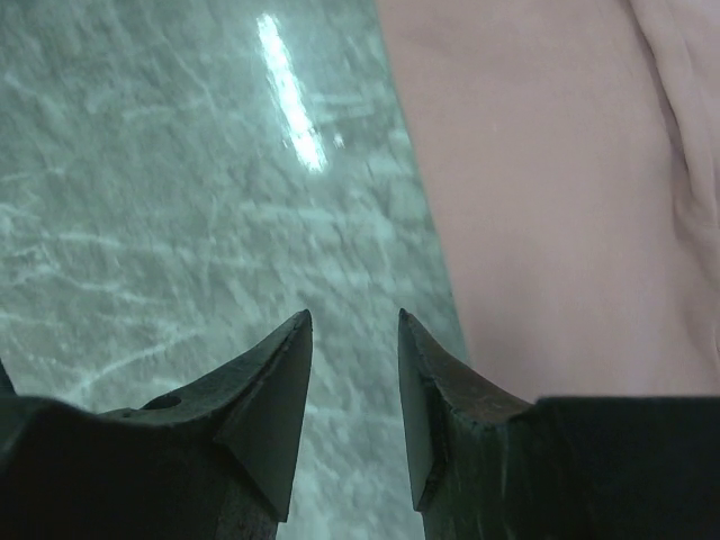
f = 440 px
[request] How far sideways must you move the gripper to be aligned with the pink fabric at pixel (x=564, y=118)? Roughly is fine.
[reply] right by 8 centimetres
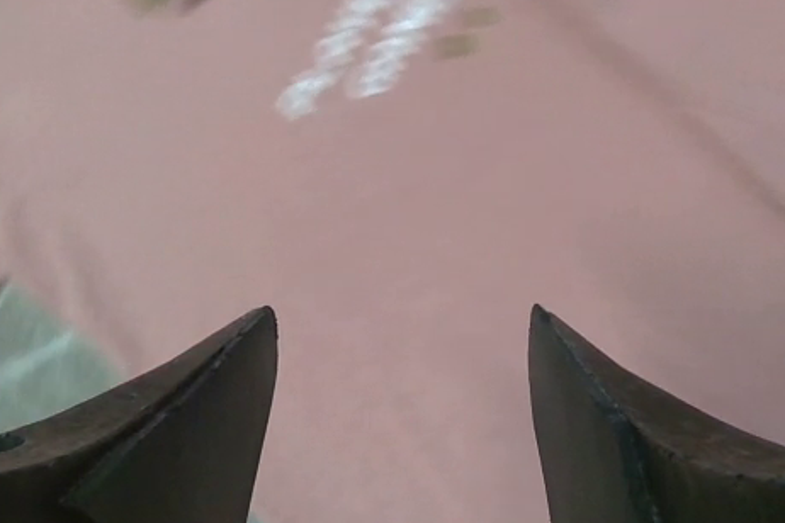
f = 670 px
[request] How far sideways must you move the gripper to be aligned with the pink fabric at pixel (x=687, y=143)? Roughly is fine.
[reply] right by 10 centimetres
